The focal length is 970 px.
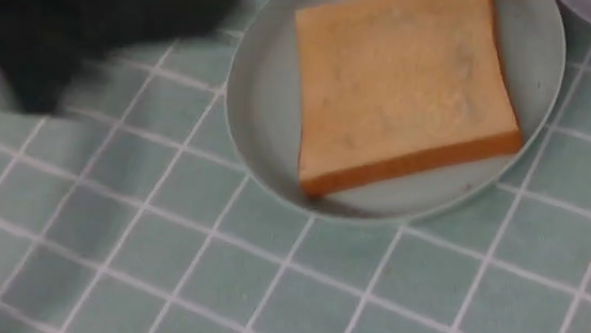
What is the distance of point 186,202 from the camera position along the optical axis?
1.815 feet

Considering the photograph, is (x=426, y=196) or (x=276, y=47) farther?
(x=276, y=47)

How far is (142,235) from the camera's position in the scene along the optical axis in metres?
0.551

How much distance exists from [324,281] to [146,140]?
0.155 m

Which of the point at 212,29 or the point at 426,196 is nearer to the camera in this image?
the point at 212,29

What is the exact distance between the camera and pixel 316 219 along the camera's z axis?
0.516 m

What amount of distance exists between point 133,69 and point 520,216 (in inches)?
10.61

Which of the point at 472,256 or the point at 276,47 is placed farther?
the point at 276,47

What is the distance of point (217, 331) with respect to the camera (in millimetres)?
502

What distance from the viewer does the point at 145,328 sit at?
0.518m

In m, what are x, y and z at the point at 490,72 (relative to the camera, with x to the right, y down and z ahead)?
(0.099, -0.048, 0.486)

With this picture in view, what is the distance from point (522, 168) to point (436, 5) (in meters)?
0.102

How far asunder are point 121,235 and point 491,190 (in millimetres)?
210

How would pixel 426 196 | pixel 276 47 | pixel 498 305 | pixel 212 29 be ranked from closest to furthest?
pixel 212 29 → pixel 498 305 → pixel 426 196 → pixel 276 47

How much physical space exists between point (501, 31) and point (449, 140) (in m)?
0.091

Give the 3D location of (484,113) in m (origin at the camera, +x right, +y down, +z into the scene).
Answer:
(0.094, -0.027, 0.476)

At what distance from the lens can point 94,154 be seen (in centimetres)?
59.6

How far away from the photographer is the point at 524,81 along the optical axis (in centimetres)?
50.8

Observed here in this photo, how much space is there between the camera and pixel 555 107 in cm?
50.2

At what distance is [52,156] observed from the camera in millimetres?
606

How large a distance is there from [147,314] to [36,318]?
0.067 m

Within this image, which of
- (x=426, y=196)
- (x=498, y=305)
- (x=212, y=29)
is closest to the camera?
(x=212, y=29)

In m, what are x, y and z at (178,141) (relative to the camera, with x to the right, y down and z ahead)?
(-0.067, -0.014, 0.578)
